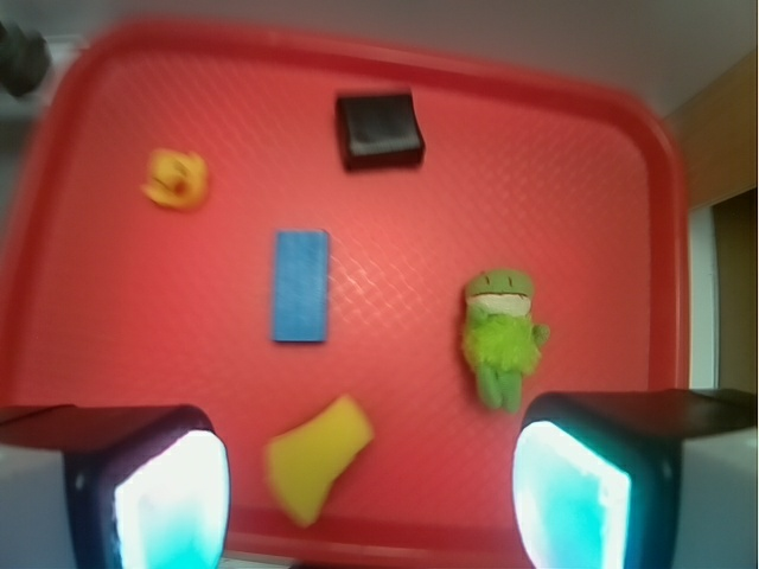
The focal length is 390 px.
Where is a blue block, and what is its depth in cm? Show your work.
Location: (299, 314)
Edges: (298, 340), (301, 231)
Size in pixels = √((301 − 298)² + (340 − 231)²) = 109 px
True size ≈ 6.2 cm
Distance = focal length × true size ÷ size in pixels = 390 × 6.2 ÷ 109 = 22.2 cm
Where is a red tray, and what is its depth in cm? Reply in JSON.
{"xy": [138, 302], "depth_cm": 22.4}
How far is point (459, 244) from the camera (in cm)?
24.3
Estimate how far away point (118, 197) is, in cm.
23.2
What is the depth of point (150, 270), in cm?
22.8
